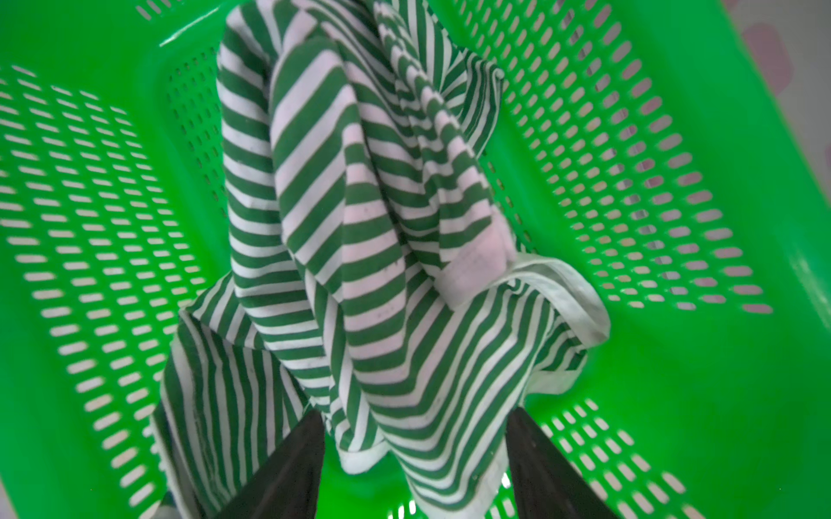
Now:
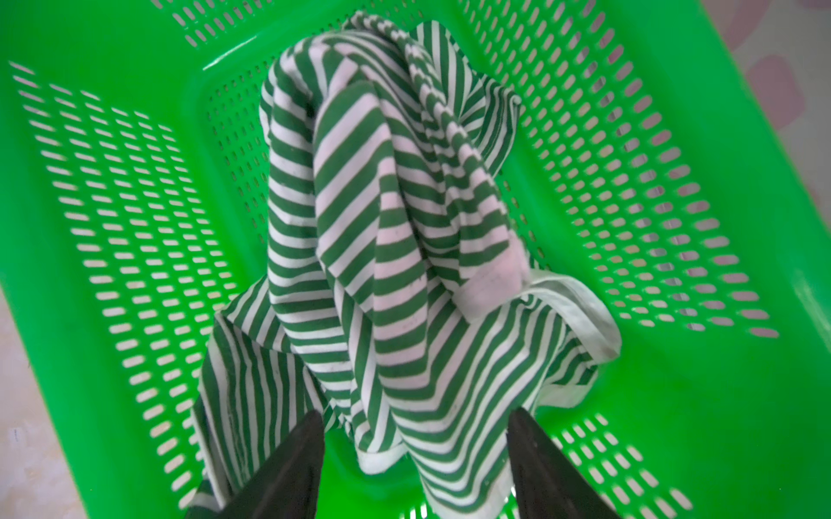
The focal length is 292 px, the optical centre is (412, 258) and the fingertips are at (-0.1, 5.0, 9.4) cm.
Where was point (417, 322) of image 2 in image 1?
[394, 310]
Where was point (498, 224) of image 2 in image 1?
[480, 199]
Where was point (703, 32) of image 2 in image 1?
out of view
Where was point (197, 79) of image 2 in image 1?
[154, 57]
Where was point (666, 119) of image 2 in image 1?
[657, 85]
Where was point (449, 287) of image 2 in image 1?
[430, 273]
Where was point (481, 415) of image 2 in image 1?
[467, 408]
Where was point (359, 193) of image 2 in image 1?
[324, 168]
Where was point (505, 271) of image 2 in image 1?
[488, 251]
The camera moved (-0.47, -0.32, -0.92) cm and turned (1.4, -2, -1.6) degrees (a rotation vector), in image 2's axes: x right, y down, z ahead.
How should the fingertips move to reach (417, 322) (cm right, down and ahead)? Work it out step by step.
Same point in image 1: (394, 310)
Lens distortion: small
With the camera's turn undone = (394, 310) rotated by (-1.4, 2, 1.6) degrees = (403, 317)
Disparity in x = 403 - 417 = -14 px
Pixels from centre = 403 - 412 = -9 px
Depth = (focal length * move right - pixels from centre * move ahead) / disparity = (292 * (-0.47) - (-9) * (-0.92)) / (-14) = (-137.24 - 8.28) / (-14) = -145.52 / (-14) = 10.4 cm
Right of the camera: about 0.2 cm
Down from the camera: about 2.1 cm
Offset = (right, down, depth) - fingertips = (0.2, 2.1, 10.4) - (-0.1, 5.0, 9.4) = (0.3, -2.9, 1.0) cm
Between the fingers? no
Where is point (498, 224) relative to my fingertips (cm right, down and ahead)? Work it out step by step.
Same point in image 1: (480, 199)
Lens distortion: small
With the camera's turn undone = (480, 199) rotated by (-1.4, 2, 1.6) degrees = (492, 208)
Disparity in y = 208 - 224 = -16 px
Pixels from centre = 208 - 258 = -50 px
Depth = (focal length * move down - pixels from centre * move ahead) / disparity = (292 * (-0.32) - (-50) * (-0.92)) / (-16) = (-93.44 - 46) / (-16) = -139.44 / (-16) = 8.7 cm
Right of the camera = (x - centre x) * depth / focal length = (498 - 412) * 8.7 / 292 = 2.6 cm
Down from the camera = (y - centre y) * depth / focal length = (224 - 258) * 8.7 / 292 = -1.0 cm
Offset = (right, down, depth) - fingertips = (2.6, -1.0, 8.7) - (-0.1, 5.0, 9.4) = (2.7, -6.0, -0.7) cm
Between the fingers? no
